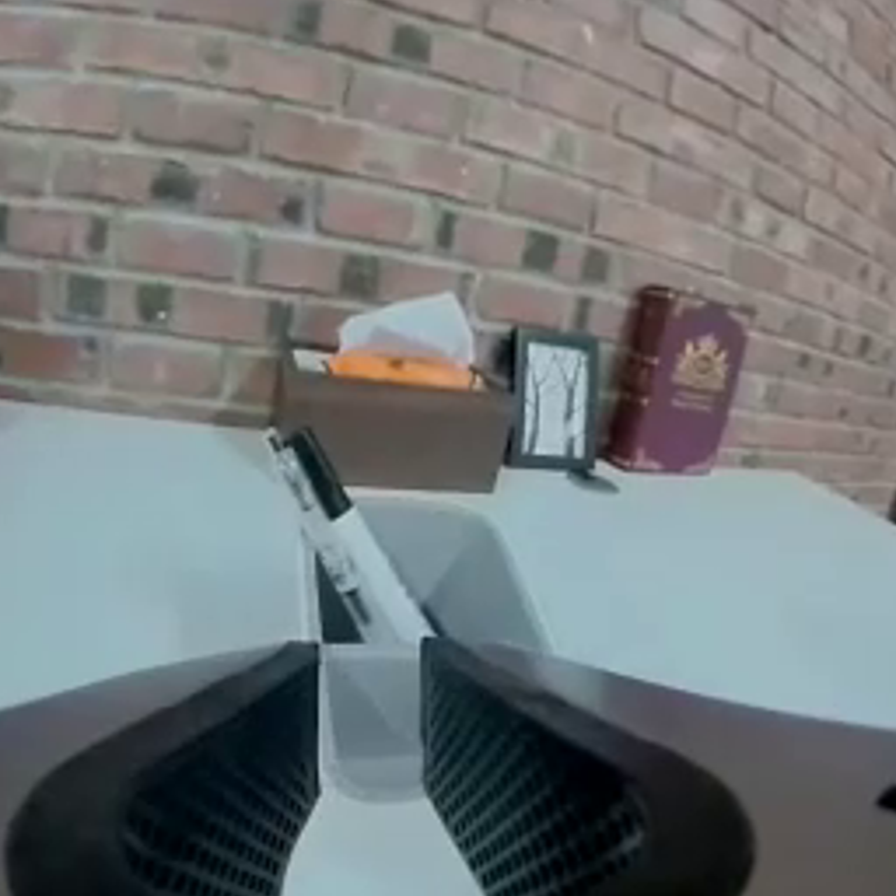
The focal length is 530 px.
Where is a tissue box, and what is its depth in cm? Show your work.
Position in the image: (390, 435)
Edge pixels: (274, 405), (505, 446)
Size in the image = √((505 - 274)² + (446 - 405)²) = 235 px
Actual size ≈ 20.5 cm
Distance from the camera = focal length · actual size / size in the image = 530 · 20.5 / 235 = 46.2 cm
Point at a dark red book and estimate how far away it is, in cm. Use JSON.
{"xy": [677, 379], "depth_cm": 58.4}
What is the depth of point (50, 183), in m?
0.425
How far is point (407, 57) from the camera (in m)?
0.471
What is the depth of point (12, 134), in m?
0.404
